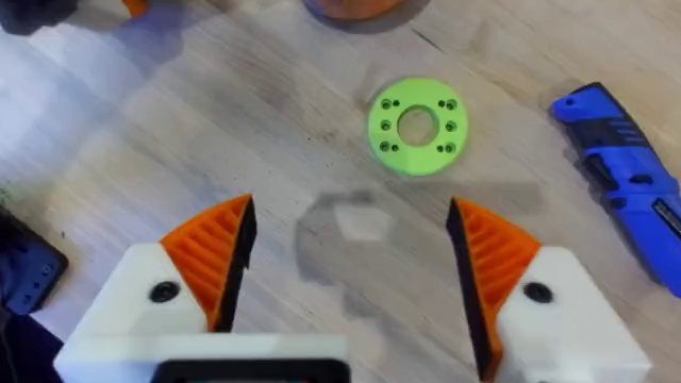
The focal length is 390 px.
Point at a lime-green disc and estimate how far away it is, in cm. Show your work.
Position in the image: (417, 126)
Edge pixels: (368, 126), (467, 126)
Size in pixels = 467 - 368 = 99 px
Actual size ~ 8.8 cm
Depth = focal length * actual size / size in pixels = 390 * 8.8 / 99 = 34.7 cm
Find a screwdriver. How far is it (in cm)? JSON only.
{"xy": [623, 170], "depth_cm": 31.9}
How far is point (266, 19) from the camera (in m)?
0.379
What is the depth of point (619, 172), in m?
0.321
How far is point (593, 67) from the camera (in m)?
0.356
